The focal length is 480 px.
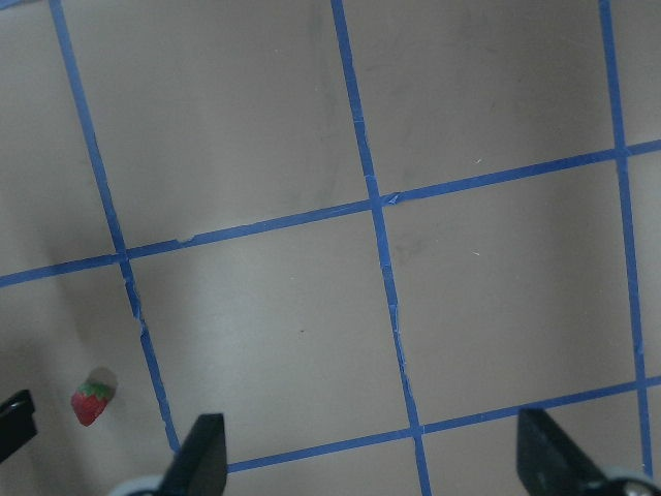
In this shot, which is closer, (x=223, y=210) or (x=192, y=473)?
(x=192, y=473)

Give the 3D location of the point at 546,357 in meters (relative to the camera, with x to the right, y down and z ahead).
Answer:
(0.210, 0.105, 0.468)

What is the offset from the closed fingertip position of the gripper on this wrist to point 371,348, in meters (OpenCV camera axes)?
(0.026, 0.038, 0.301)

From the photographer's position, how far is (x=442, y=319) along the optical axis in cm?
45.9

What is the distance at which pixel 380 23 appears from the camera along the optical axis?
41.4 cm

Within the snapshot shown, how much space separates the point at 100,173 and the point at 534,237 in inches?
15.79

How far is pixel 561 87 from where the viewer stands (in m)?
0.43

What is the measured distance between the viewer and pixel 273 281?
1.472 feet

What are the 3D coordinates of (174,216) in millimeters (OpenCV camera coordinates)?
(-144, -30, 436)

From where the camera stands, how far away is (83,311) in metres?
0.45

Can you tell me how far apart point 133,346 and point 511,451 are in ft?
1.27

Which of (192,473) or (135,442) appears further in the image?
(135,442)

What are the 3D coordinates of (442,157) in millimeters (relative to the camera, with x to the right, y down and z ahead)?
(100, -84, 434)

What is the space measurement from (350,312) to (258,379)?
11.1 cm

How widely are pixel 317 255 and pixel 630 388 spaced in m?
0.34

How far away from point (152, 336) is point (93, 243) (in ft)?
0.33

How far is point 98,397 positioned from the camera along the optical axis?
1.458 ft

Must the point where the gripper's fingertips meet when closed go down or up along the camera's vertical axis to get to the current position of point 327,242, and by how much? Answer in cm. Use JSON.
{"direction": "up", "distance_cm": 6.5}

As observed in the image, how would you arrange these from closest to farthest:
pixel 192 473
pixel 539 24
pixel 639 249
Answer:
pixel 192 473 → pixel 539 24 → pixel 639 249

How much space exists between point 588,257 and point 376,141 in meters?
0.23

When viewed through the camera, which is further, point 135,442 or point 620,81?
point 135,442

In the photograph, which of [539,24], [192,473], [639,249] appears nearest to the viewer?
[192,473]

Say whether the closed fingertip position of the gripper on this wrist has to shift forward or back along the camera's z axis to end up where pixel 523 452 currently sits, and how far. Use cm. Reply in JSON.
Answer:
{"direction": "back", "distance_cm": 2.0}

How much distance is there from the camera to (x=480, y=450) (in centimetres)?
48.2

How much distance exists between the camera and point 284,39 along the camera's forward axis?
0.41 m

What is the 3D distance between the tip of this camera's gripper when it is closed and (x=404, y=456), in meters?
0.36

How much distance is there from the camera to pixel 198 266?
0.44 m
